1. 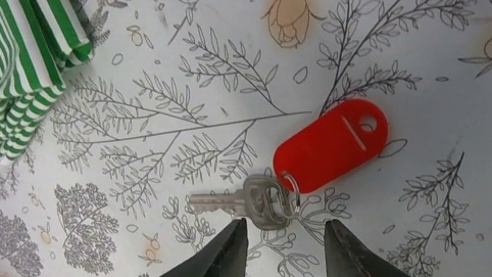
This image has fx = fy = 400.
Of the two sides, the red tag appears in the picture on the right.
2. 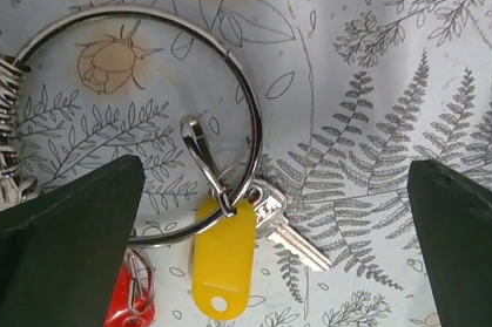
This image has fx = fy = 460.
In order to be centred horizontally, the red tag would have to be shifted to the right.
